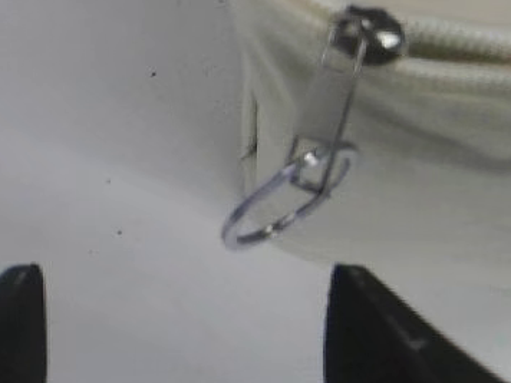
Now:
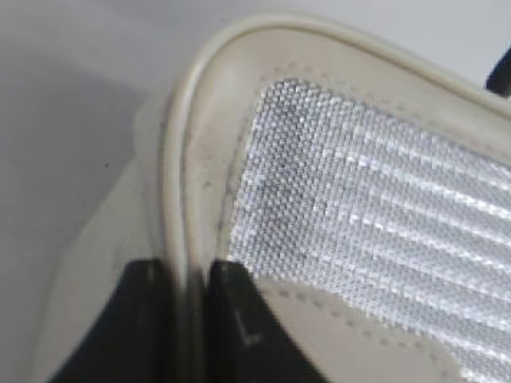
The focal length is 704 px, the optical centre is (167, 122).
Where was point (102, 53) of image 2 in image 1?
out of view
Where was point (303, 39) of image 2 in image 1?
out of view
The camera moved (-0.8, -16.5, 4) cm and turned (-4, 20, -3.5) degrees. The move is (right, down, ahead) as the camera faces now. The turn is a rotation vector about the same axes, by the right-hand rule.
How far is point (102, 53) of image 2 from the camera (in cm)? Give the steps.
Match in image 1: out of view, so can't triangulate
Depth ≈ 29.8 cm
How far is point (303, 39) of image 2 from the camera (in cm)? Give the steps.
Match in image 1: out of view, so can't triangulate
Depth ≈ 14.3 cm
